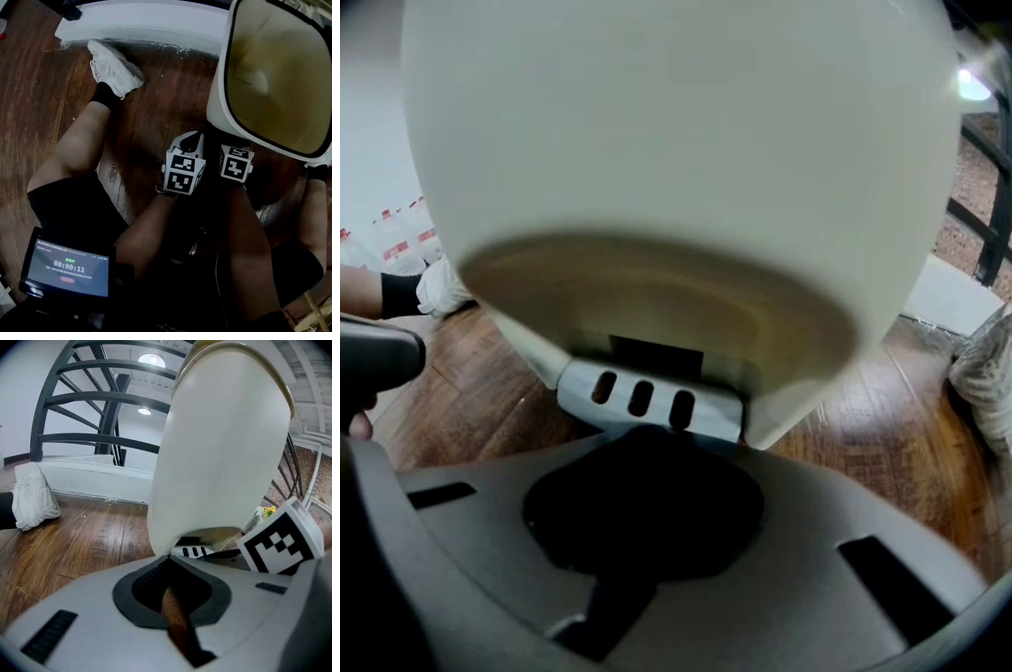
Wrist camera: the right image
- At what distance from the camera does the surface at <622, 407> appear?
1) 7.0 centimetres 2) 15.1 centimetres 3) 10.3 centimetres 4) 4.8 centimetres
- 3) 10.3 centimetres
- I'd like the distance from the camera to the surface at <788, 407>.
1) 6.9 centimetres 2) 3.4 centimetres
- 1) 6.9 centimetres
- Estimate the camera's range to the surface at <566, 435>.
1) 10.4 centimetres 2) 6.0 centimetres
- 1) 10.4 centimetres
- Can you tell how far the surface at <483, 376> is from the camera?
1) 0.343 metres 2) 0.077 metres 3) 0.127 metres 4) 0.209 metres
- 3) 0.127 metres
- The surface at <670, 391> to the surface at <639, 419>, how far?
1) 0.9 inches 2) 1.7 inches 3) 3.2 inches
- 1) 0.9 inches
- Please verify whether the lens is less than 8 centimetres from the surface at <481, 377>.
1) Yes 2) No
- 2) No
